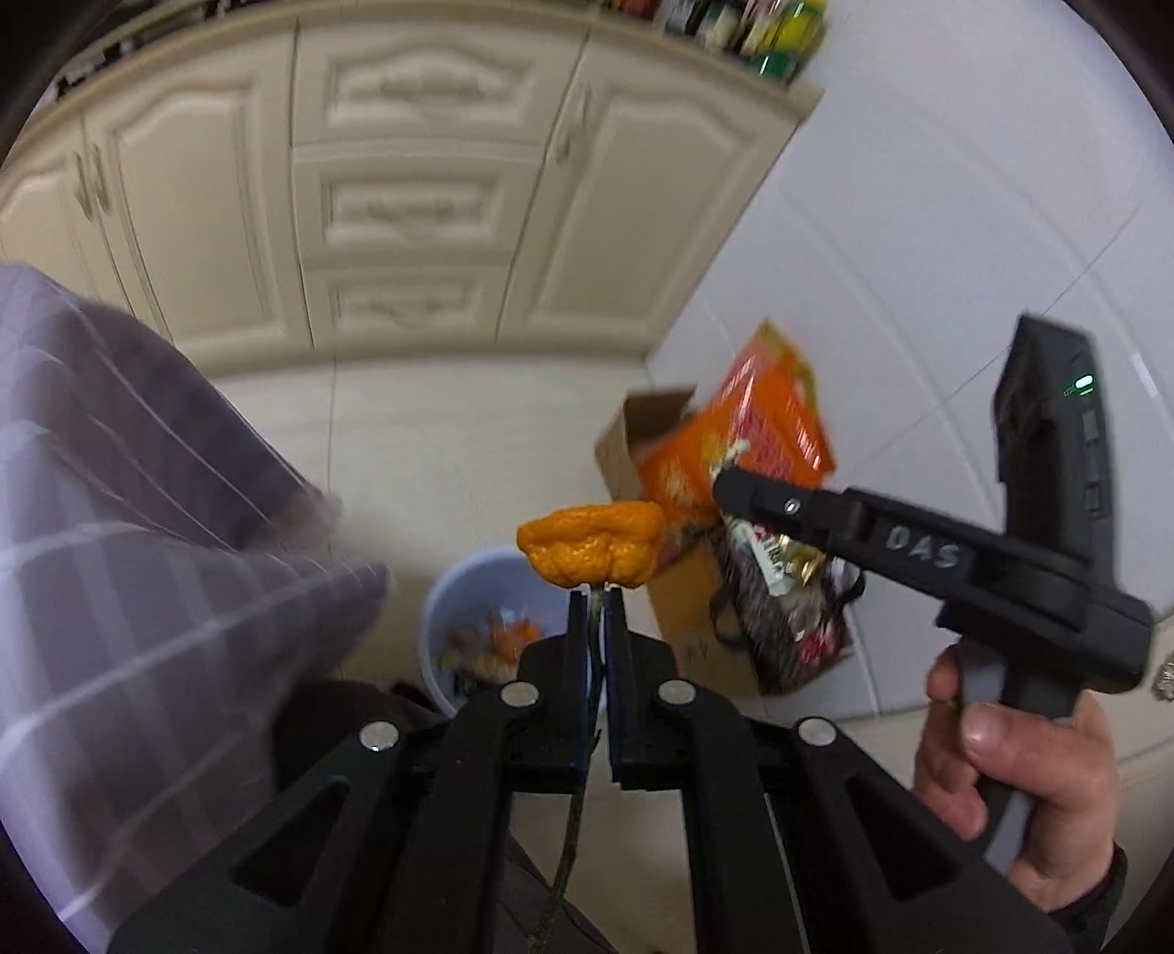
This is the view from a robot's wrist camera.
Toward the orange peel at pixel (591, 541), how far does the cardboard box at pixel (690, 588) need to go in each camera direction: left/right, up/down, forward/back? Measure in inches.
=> 6.6 in to the left; 5.9 in up; 24.4 in back
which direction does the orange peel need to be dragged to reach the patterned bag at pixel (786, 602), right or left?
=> right
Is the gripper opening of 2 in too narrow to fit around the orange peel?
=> nope
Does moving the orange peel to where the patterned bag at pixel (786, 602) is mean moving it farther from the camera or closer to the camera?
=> farther
